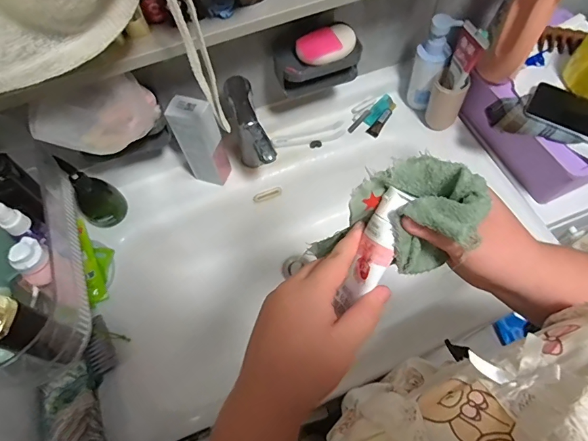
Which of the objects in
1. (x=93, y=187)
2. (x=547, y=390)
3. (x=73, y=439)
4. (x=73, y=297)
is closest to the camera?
(x=547, y=390)

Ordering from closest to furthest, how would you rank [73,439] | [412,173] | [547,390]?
[547,390] → [412,173] → [73,439]

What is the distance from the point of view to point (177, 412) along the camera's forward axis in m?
0.61

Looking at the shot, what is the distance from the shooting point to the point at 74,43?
0.39 m

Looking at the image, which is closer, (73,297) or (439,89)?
(73,297)

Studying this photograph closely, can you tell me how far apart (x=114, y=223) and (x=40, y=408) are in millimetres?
295

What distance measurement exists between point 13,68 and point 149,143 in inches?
9.56

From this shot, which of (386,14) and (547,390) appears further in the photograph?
(386,14)

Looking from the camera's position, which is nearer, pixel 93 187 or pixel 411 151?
pixel 93 187

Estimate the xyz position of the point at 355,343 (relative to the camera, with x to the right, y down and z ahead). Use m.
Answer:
(0.040, 0.079, 0.257)

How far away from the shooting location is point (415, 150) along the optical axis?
754 mm

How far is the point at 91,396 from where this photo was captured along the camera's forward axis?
54.9 cm

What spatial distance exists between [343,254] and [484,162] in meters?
0.55

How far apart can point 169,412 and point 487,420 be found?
516 mm

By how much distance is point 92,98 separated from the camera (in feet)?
1.70

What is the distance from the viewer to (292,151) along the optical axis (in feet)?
2.49

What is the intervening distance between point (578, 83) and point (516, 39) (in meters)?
0.16

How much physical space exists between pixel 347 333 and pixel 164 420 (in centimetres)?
45.5

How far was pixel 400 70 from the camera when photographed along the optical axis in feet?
2.59

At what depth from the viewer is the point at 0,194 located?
0.43 m

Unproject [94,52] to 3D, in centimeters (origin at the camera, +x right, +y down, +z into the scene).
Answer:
(-19.4, -16.4, 39.6)

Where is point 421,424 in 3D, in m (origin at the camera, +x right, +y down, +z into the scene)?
(0.070, 0.111, 0.216)

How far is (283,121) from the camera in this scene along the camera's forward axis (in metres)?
0.77
